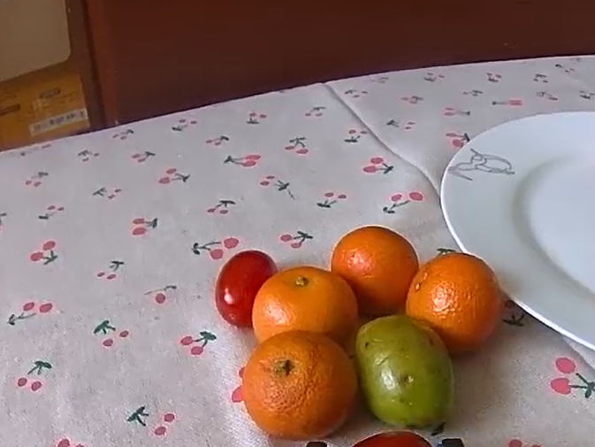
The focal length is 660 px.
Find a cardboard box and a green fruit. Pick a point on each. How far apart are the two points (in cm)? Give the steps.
Cardboard box: at (1, 58), depth: about 43.1 cm
Green fruit: at (406, 372), depth: about 17.5 cm
Difference in the image plane: about 37.5 cm
Depth difference = 43.1 - 17.5 = 25.6 cm
Total distance = sqrt(difference in the image plane^2 + depth difference^2) = sqrt(37.5^2 + 25.6^2) = 45.4 cm
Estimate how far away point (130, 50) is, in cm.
36.3
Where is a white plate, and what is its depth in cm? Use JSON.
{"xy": [567, 219], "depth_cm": 26.3}
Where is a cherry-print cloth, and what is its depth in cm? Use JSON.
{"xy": [35, 306], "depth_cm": 22.3}
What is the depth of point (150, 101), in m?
0.385
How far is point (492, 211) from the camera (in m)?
0.256
